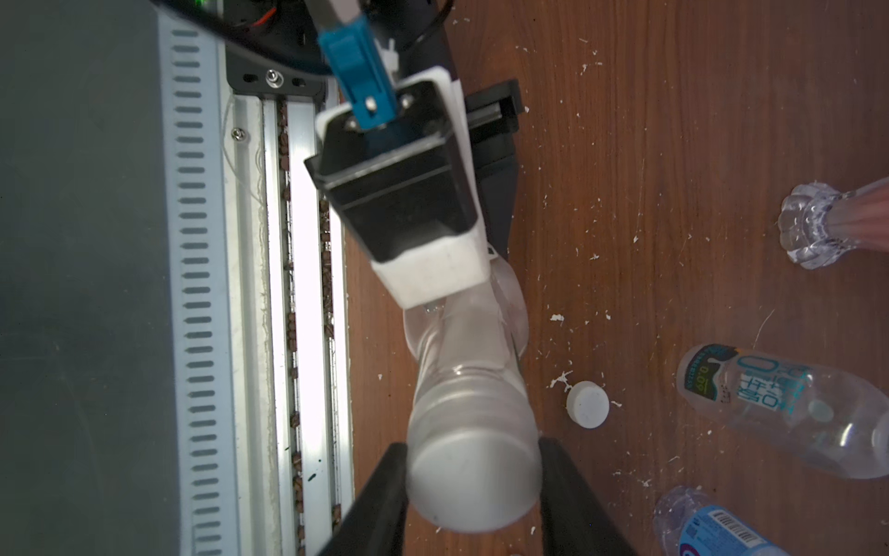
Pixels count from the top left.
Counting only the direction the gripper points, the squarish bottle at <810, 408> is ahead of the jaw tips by 4.1 in.
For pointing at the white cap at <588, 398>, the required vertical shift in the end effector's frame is down.
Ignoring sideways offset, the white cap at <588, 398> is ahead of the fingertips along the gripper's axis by 6.6 in.
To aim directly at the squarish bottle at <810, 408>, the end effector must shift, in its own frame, down.
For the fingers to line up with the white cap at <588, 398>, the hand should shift 5.0 in right.
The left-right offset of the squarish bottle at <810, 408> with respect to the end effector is 10.1 in right.
